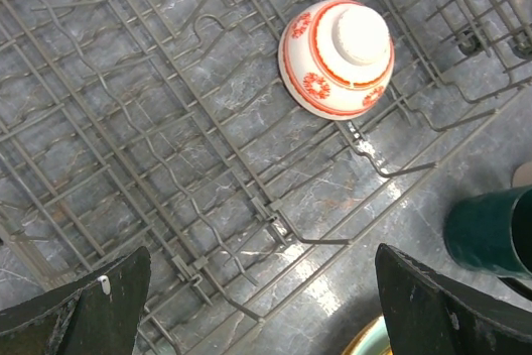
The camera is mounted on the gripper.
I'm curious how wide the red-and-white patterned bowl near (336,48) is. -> Somewhere near 4.1 in.
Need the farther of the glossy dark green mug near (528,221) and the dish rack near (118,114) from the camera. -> It would be the glossy dark green mug.
